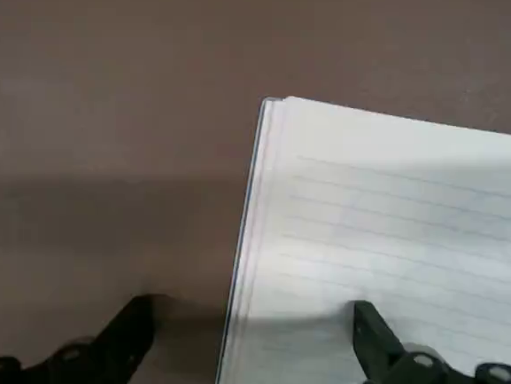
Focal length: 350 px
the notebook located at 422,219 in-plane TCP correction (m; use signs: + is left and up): -0.067, 0.042
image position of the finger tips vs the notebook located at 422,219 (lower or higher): lower
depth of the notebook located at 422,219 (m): 0.135
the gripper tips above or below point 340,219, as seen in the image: below
